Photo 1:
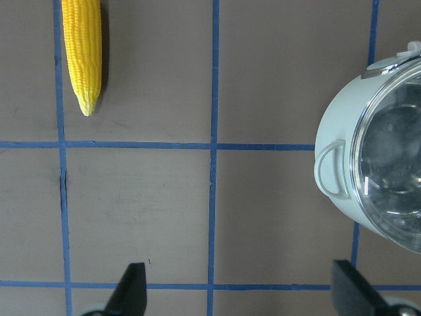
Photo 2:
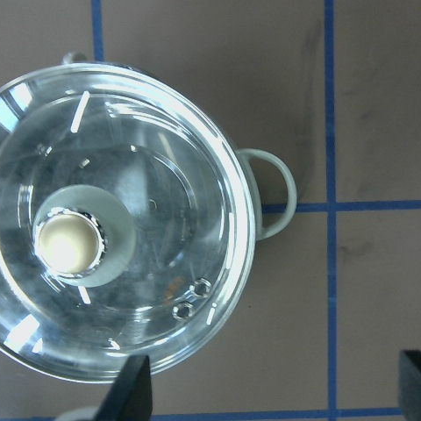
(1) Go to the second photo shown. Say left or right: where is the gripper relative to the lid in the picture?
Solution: right
